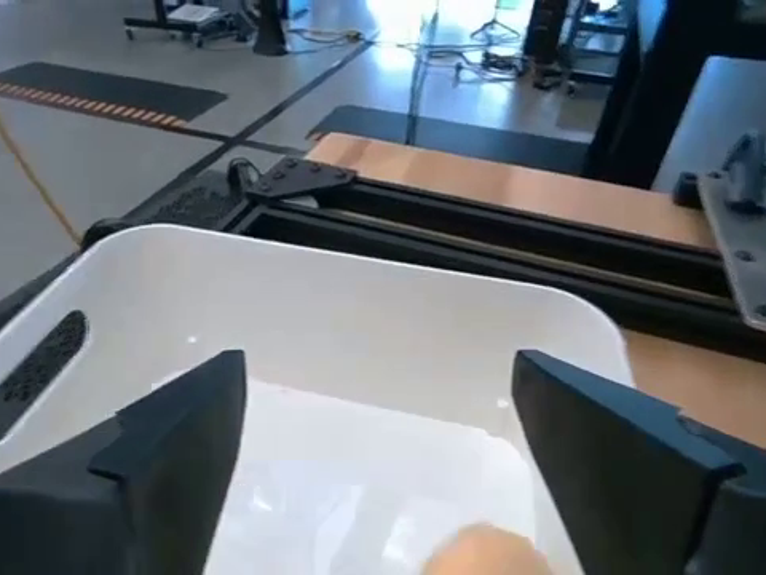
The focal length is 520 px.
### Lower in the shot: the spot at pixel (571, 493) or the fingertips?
the spot at pixel (571, 493)

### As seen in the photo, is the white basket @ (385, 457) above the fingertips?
no

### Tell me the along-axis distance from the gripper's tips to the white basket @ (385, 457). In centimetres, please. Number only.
8.1

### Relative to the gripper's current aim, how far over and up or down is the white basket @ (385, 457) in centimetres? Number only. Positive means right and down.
(1.1, 8.2)

